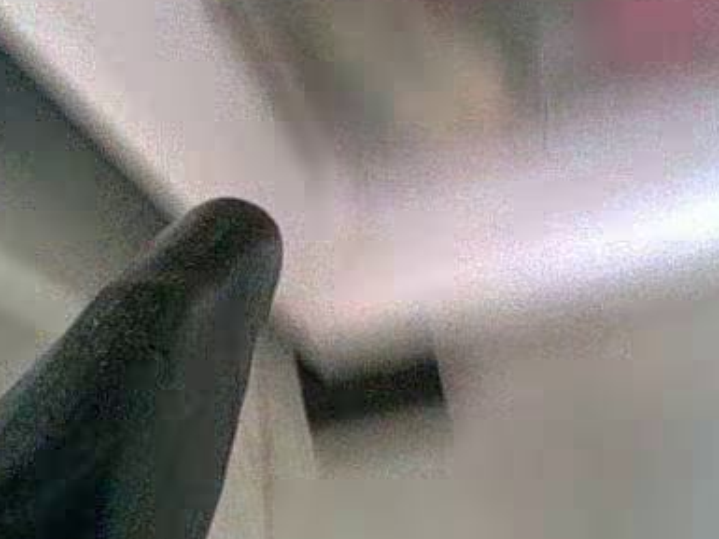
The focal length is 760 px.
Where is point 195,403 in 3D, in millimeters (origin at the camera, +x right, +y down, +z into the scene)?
(-15, 13, 75)

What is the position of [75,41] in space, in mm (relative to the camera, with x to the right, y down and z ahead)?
(-80, -65, 222)

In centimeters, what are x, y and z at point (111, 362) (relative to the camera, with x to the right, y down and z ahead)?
(-2.1, 0.8, 6.9)

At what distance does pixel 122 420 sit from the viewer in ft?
0.216

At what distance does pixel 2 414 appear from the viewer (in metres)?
0.067

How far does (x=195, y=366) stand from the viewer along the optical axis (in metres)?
0.075

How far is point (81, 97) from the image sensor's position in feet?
0.722

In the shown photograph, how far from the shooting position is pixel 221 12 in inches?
12.48

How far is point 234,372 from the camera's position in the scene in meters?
0.087

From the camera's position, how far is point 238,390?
9.0cm

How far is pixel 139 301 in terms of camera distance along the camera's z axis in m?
0.076

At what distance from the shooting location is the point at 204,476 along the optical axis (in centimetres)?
7.9
